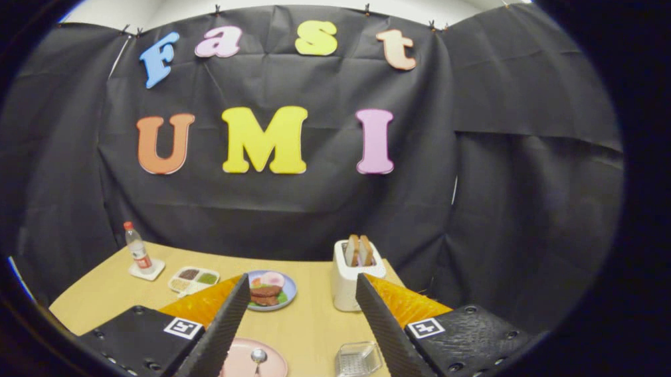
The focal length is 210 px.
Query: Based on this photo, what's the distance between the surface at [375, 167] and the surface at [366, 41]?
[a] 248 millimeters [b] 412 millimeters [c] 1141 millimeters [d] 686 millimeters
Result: [d]
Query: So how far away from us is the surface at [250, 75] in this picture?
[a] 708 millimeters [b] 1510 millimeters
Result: [a]
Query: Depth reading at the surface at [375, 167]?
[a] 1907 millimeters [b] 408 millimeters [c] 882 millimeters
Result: [c]
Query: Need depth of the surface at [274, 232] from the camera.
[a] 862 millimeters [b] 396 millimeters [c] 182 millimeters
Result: [a]
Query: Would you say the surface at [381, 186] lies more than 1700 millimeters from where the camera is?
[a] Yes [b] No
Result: [b]
